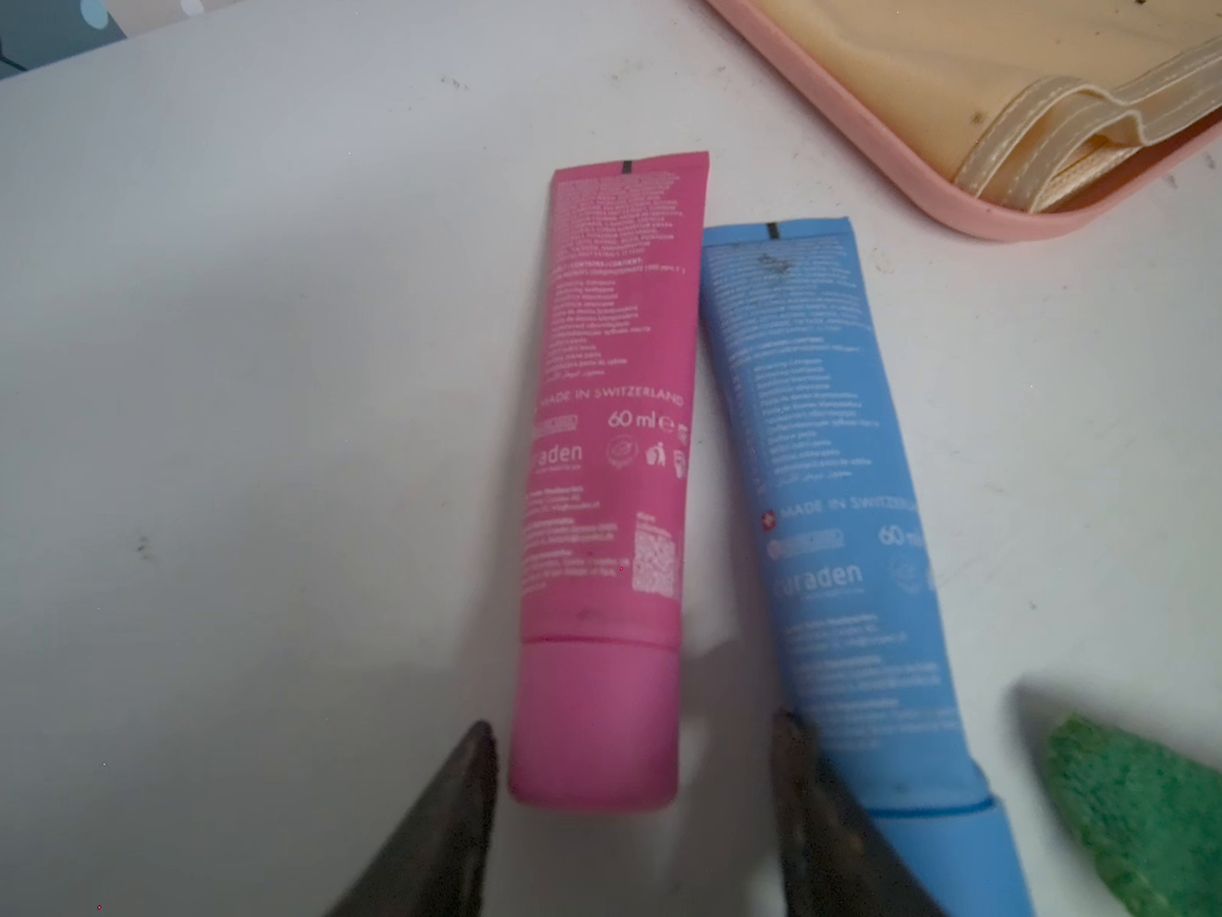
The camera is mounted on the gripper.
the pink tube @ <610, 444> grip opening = 3 cm.
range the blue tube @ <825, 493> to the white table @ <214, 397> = 15 cm.
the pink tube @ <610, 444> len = 15 cm.
